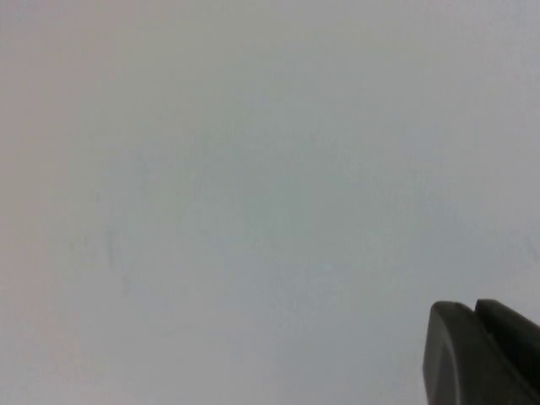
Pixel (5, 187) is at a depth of 32.6 centimetres.
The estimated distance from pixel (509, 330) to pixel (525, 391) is 1.9 centimetres.
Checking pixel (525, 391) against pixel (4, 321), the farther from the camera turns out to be pixel (4, 321).
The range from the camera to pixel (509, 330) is 10.0 centimetres.
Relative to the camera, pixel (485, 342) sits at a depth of 9.5 centimetres.
